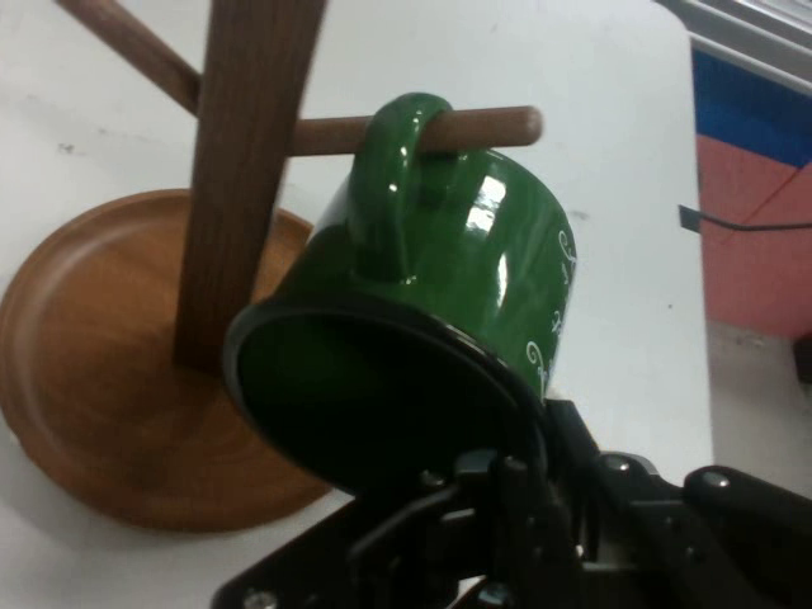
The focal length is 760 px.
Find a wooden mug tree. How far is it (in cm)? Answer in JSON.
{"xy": [117, 314], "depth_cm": 30.0}
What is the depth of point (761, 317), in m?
1.239
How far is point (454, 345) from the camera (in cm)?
15.3
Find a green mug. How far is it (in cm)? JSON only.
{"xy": [421, 298], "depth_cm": 15.4}
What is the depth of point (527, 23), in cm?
51.7
